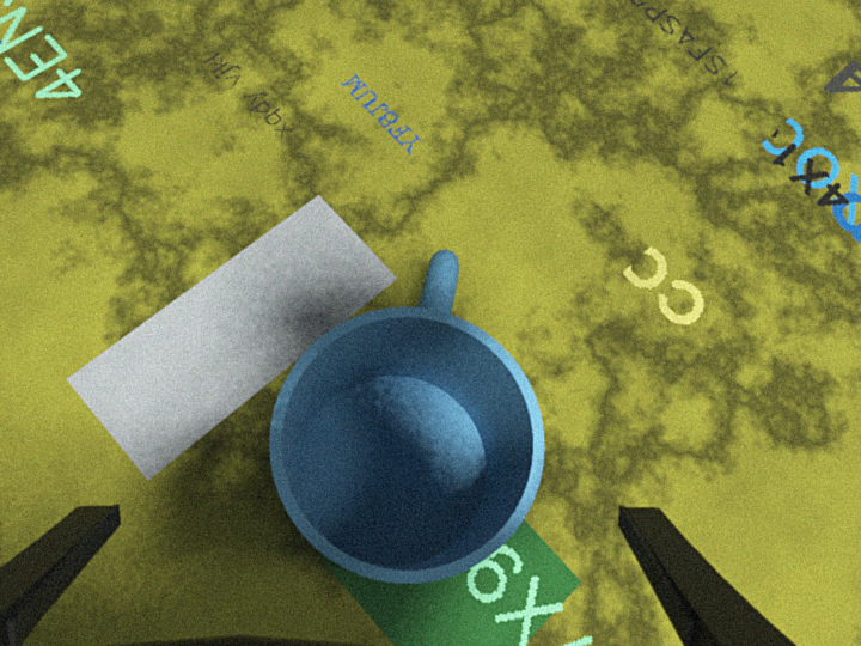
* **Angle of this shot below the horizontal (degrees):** 71°
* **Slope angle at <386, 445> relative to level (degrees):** 0°
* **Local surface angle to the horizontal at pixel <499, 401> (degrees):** 90°
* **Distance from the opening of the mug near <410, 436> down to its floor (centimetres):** 7 centimetres
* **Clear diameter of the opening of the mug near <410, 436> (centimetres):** 7 centimetres
